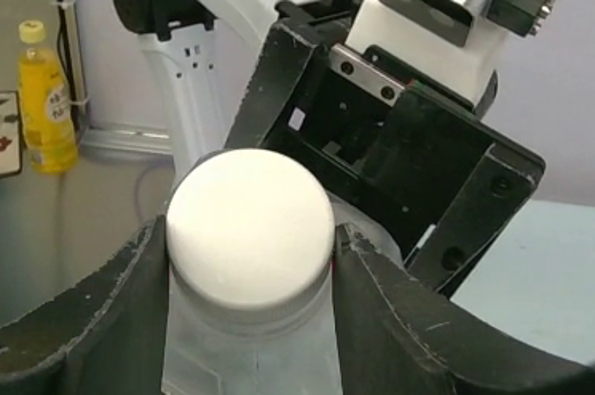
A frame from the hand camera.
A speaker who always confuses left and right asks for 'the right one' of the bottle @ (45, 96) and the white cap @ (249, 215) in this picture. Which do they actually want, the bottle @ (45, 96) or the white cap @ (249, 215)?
The bottle
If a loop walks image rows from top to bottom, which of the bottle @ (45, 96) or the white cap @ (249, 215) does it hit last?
The white cap
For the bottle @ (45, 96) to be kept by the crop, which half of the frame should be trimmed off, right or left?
Right
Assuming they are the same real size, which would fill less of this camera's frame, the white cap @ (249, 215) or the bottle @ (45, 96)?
The bottle
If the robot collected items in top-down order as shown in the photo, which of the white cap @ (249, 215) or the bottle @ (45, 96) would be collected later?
The white cap
